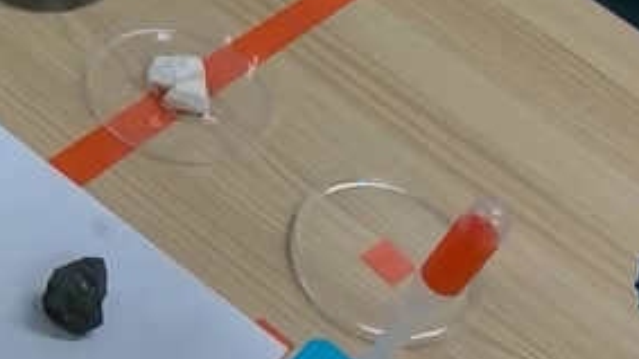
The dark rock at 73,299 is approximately 2.2 cm in width.
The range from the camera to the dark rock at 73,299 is 32.8 cm.
